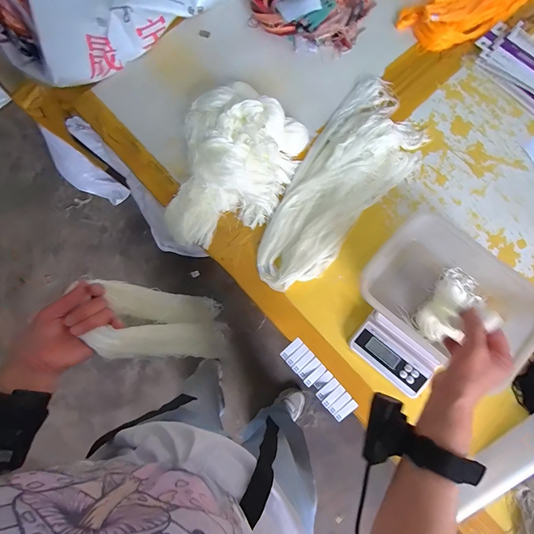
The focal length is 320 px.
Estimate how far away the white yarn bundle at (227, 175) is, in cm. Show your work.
Edges: (262, 94), (186, 245)
Actual size ≈ 34.5 cm
Apparent size = √((262 − 186)² + (245 − 94)²) = 169 px
Depth = focal length × actual size / apparent size = 320 × 34.5 / 169 = 65.3 cm
